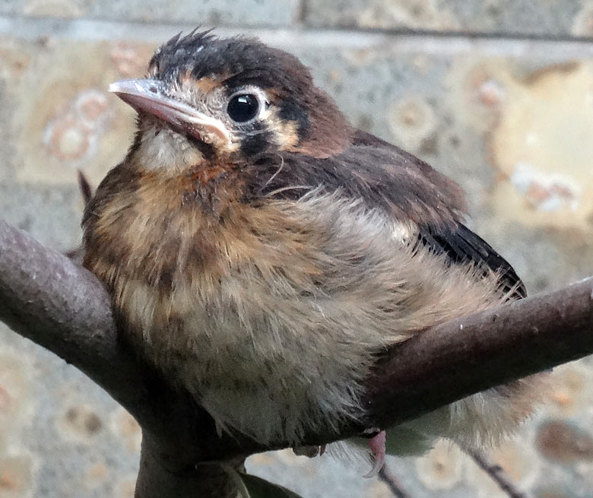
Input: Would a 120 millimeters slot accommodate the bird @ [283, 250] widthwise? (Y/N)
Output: Y
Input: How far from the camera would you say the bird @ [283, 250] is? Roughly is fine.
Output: ~21 centimeters
